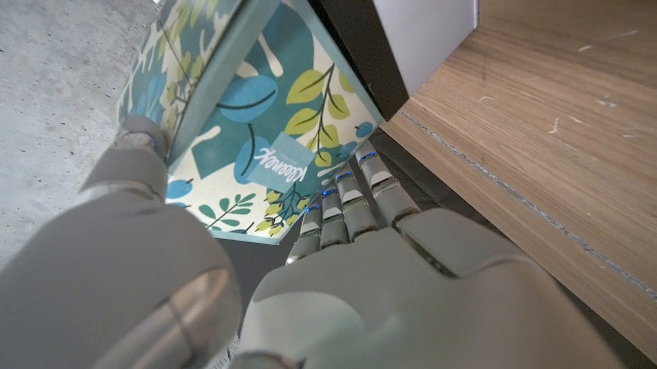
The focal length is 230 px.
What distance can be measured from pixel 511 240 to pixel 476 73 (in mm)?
445

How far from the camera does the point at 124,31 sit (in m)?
0.632

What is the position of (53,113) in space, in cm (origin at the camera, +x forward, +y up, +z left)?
(66.5, 20.3, 77.8)

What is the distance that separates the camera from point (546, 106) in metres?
0.157

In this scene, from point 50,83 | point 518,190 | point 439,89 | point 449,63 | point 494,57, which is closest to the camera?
point 494,57

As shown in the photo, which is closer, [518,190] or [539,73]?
[539,73]

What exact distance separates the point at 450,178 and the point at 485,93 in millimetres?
353

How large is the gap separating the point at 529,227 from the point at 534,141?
22.8 cm

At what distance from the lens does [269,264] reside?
0.843 m

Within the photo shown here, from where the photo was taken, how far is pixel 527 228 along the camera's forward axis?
35.9 centimetres

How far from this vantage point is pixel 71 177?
2.568 feet

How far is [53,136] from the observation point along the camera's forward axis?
2.286 feet

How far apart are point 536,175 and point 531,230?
176 millimetres

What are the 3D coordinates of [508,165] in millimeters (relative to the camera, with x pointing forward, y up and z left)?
(261, 25, -210)

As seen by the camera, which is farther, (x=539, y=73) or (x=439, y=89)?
(x=439, y=89)

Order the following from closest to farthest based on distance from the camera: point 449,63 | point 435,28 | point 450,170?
1. point 435,28
2. point 449,63
3. point 450,170

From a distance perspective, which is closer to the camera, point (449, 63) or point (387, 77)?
point (387, 77)

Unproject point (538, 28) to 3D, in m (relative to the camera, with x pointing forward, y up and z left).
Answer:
(0.123, 0.080, -0.115)

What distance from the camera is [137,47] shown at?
26.16 inches

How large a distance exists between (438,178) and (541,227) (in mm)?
306

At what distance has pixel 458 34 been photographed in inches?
5.78

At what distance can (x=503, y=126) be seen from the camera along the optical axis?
213mm

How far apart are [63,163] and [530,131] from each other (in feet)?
3.808
